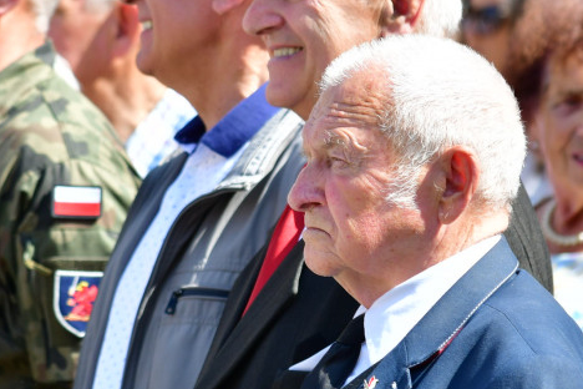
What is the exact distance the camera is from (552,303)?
458 cm

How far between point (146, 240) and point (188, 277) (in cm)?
51

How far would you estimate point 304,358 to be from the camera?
5.12 metres

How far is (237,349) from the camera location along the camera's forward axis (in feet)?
17.3

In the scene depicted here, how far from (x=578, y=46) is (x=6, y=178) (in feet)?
6.81

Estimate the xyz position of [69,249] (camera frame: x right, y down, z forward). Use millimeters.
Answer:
(-454, 113, 6694)

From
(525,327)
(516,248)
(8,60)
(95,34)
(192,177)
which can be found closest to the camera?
(525,327)

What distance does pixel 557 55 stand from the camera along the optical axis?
8.46 m

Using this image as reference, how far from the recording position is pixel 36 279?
6662 mm

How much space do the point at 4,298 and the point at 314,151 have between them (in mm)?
2173

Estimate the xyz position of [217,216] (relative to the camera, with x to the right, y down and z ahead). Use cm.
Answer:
(-13, 4, 596)

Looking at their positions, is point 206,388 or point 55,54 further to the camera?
point 55,54

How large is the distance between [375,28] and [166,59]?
3.03 ft

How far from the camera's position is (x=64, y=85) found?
7.36 m

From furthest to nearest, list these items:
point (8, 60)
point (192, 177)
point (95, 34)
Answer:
point (95, 34)
point (8, 60)
point (192, 177)

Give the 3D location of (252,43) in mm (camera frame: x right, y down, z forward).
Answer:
(-77, -297, 6435)

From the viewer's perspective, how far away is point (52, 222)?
672 centimetres

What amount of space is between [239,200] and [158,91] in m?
4.21

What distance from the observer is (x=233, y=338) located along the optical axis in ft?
17.5

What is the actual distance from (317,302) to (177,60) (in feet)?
4.47

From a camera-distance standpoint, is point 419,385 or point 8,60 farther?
point 8,60

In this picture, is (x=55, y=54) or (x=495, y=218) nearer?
(x=495, y=218)

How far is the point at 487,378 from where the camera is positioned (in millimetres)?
4249
